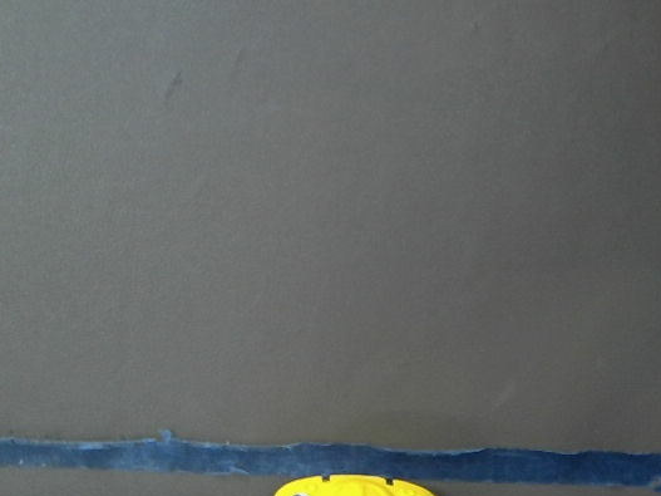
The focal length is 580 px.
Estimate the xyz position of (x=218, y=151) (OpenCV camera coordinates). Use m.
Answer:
(-0.032, -0.028, 0.170)

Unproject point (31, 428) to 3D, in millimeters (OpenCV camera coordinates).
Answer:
(-83, 50, 160)

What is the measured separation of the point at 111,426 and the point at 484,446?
10.5cm

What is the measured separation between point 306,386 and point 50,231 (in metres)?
0.085

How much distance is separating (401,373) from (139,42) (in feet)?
0.402

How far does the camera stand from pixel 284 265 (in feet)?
0.548

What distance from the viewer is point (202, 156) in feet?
0.556

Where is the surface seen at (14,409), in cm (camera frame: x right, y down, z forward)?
(-8.8, 4.5, 16.0)

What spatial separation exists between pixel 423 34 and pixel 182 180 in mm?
83

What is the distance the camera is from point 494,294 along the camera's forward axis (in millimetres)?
168

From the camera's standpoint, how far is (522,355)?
167 millimetres

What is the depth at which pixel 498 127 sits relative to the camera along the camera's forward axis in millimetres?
173

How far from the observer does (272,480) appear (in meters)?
0.161

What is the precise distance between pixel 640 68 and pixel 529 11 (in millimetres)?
37

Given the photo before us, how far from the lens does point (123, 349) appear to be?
163 mm

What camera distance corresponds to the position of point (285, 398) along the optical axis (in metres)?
0.163

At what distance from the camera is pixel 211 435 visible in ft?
0.530
